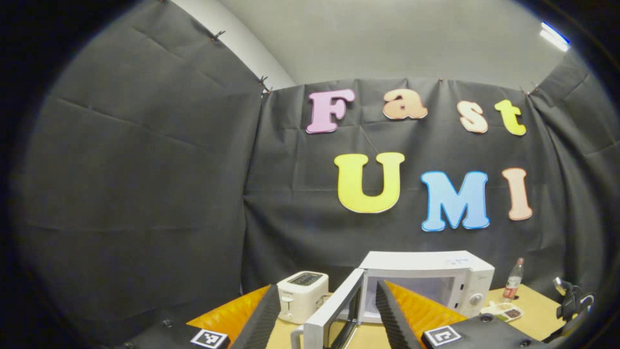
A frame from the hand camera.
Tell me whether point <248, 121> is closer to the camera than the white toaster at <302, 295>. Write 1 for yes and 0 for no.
0
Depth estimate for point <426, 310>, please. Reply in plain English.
Looking through the camera, point <426, 310> is about 7.7 centimetres away.
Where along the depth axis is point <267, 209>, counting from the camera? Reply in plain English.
The estimated depth of point <267, 209> from the camera is 106.5 centimetres.
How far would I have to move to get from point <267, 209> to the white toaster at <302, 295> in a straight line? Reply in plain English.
The 3D distance between point <267, 209> and the white toaster at <302, 295> comes to 60.1 centimetres.
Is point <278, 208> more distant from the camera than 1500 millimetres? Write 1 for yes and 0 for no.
0
